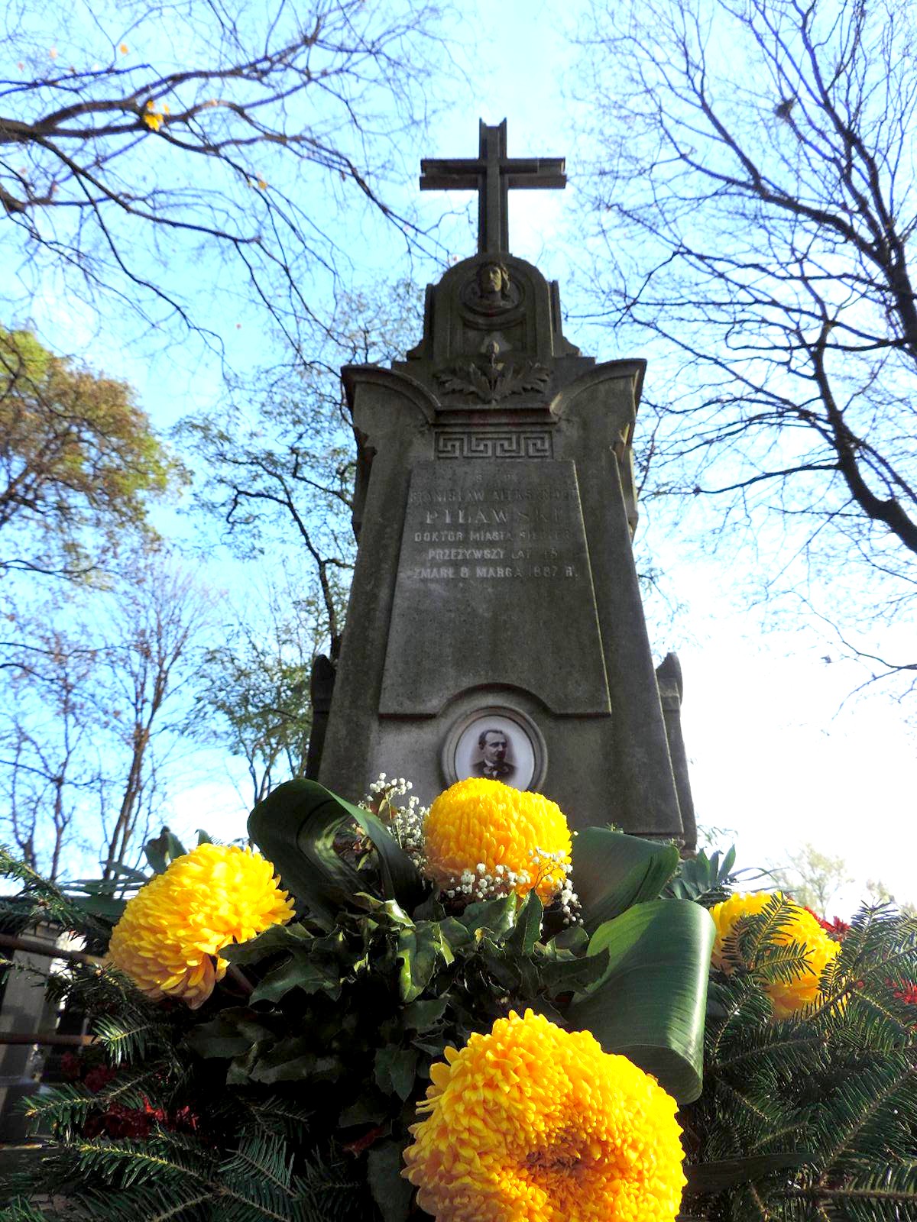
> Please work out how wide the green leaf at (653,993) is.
8.1 cm
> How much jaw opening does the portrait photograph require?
10.8 cm
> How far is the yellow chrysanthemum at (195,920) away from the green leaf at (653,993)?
29.0 cm
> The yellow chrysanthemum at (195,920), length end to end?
11.4 cm
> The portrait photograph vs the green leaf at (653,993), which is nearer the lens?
The green leaf
